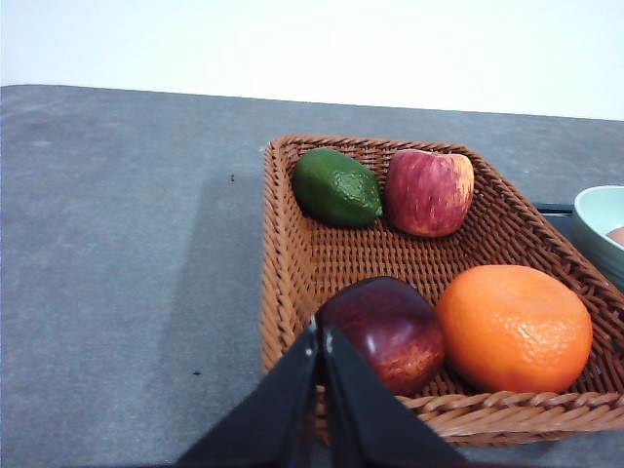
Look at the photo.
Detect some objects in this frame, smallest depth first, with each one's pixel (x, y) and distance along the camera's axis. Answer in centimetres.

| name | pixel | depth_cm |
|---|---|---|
| red apple | [394, 329] | 20.2 |
| orange fruit | [513, 328] | 21.2 |
| brown wicker basket | [306, 261] | 31.3 |
| red apple | [429, 194] | 33.6 |
| green avocado | [329, 184] | 35.0 |
| light green bowl | [598, 211] | 38.2 |

